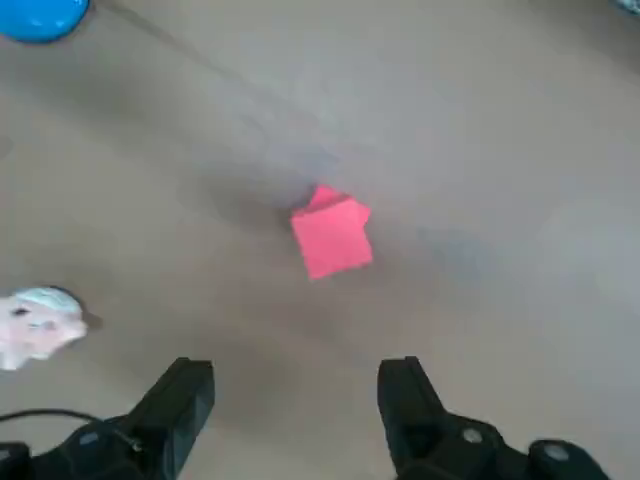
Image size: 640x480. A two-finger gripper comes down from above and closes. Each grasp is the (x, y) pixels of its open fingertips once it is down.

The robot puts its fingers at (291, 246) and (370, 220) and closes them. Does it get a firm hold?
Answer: Yes

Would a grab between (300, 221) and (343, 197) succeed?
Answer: No

